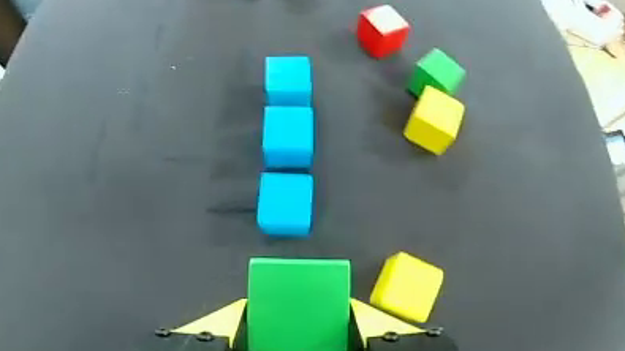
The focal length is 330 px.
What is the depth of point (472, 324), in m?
0.19
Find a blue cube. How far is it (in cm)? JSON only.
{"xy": [287, 193], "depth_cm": 19.2}
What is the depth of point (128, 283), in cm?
19.8
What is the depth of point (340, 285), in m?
0.10
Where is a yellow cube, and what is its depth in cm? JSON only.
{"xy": [434, 122], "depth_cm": 21.1}
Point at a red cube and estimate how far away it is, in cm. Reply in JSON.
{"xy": [382, 29], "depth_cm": 24.0}
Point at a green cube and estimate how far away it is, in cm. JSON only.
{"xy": [298, 298], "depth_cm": 9.3}
